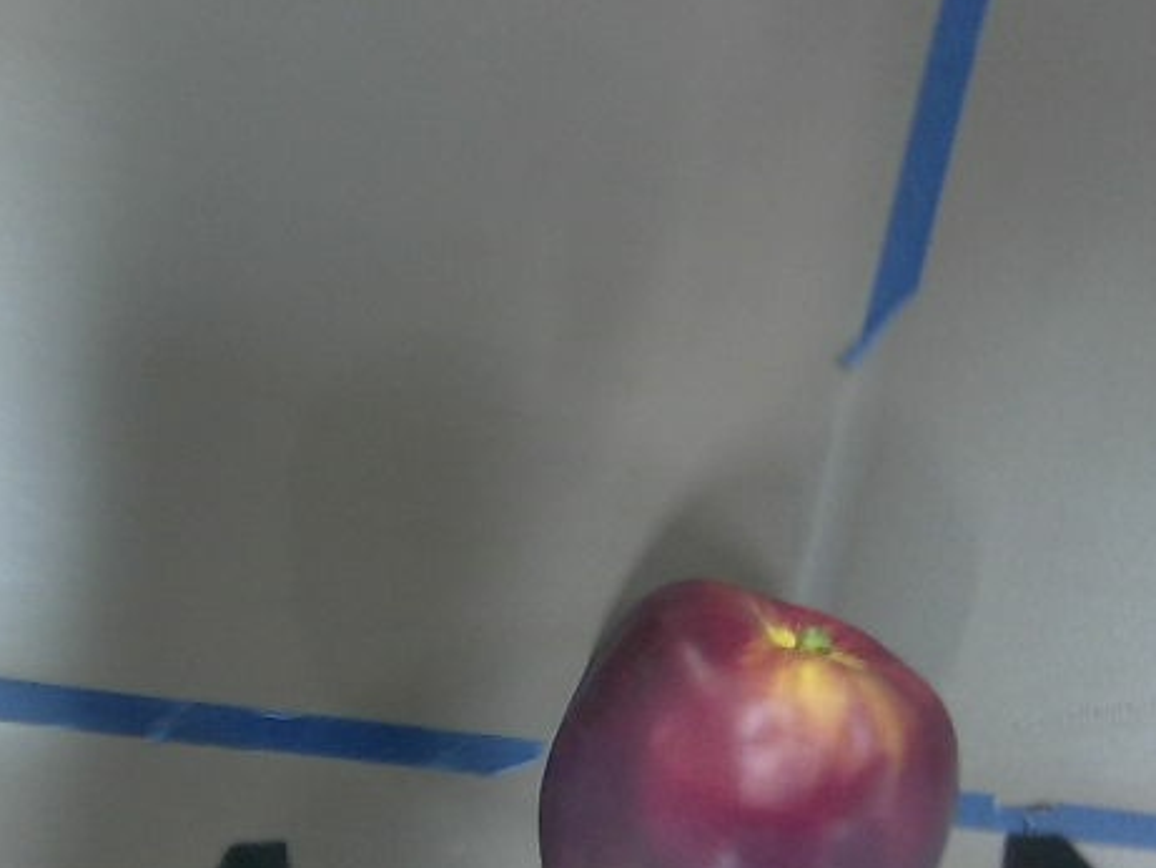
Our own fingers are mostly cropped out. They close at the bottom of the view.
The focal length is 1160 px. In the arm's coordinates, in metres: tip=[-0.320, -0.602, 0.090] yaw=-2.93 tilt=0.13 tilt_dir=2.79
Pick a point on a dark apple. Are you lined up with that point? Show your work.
Dark apple: at (751, 781)
Where the gripper would land: (558, 625)
Error right in the image ~ 0.030 m
Error up in the image ~ -0.015 m
Image right, in the arm's axes = (cos(yaw), sin(yaw)) = (cos(-2.93), sin(-2.93)) = (-0.978, -0.210)
Image up, in the arm's axes = (-sin(yaw), cos(yaw)) = (0.210, -0.978)
Move = error right * image right + error up * image up = 0.030 * (-0.978, -0.210) + (-0.015) * (0.210, -0.978) = (-0.032, 0.008) m
New position = tip + move = (-0.320, -0.602) + (-0.032, 0.008) = (-0.352, -0.594) m
Distance to move = sqrt((-0.032)**2 + 0.008**2) = 0.033 m
Lined up (within 0.02 m)? 0.033 >= 0.02, so no
